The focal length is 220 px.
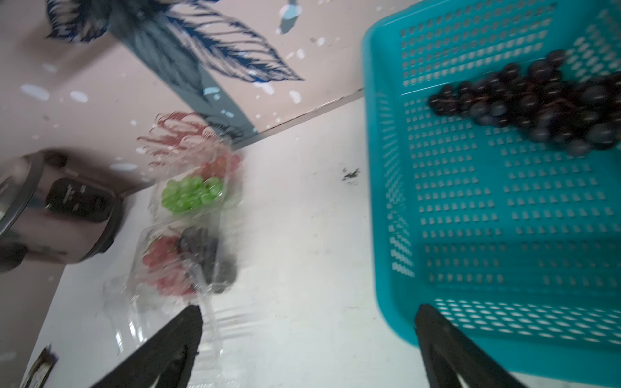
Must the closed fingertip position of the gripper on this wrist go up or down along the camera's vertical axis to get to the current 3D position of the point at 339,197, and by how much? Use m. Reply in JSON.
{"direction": "up", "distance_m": 0.043}

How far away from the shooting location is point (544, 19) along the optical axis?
0.860 ft

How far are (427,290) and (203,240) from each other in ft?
1.076

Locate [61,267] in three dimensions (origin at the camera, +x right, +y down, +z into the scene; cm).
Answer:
(-69.6, 20.0, 61.4)

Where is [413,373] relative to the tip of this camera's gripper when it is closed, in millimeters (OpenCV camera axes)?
(108, 125, 131)

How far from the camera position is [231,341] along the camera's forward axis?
1.036ft

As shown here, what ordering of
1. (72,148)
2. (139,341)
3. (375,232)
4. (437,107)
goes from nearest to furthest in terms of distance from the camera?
(375,232) < (437,107) < (139,341) < (72,148)

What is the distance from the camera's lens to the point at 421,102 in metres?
0.334

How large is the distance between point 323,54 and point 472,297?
1.263 ft

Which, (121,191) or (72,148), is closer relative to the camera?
(72,148)

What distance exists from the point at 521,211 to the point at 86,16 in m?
0.605

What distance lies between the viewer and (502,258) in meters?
0.230

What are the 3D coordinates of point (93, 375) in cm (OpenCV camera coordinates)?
(-38.7, 30.9, 39.1)

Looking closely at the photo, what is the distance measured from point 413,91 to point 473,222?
0.674ft

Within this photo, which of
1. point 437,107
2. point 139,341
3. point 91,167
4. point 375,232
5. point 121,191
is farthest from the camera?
point 121,191

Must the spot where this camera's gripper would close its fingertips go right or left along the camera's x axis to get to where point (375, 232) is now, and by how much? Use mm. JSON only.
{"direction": "right", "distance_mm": 59}

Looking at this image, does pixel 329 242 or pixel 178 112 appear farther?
pixel 178 112

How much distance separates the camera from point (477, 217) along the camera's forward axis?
25.1cm

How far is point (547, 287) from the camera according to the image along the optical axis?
20.9 cm

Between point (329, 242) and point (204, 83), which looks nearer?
point (329, 242)

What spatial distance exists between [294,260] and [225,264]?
0.114 m

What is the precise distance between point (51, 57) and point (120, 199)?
12.18 inches

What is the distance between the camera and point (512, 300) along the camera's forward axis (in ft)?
0.698

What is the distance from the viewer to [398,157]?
0.976ft

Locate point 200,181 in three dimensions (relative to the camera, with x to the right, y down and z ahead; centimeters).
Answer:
(-19.1, -1.8, 38.4)

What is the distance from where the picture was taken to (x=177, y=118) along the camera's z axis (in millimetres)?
456

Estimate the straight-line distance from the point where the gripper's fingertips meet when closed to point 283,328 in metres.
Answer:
0.236
